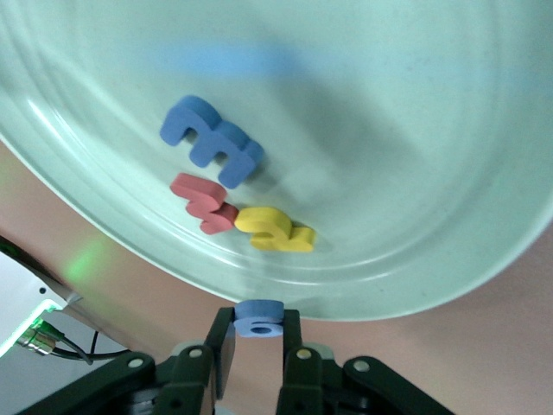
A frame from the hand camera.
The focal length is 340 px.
The z-distance from the camera to the spot at 392,55 is 0.086 meters.
The z-distance from the camera to the spot at 384,269 is 0.148 meters.
The z-distance from the camera to the spot at 73,264 is 0.349 meters.
The z-distance from the camera to the spot at 467,328 is 0.171 meters.
The z-distance from the camera to the spot at 218,19 is 0.095 meters.
The z-distance from the camera to the spot at 268,315 is 0.136 meters.
From where the picture was taken, the spot at 252,381 is about 0.432 meters away.
The distance separating the spot at 218,19 and the spot at 252,381 is roughly 0.436 meters.
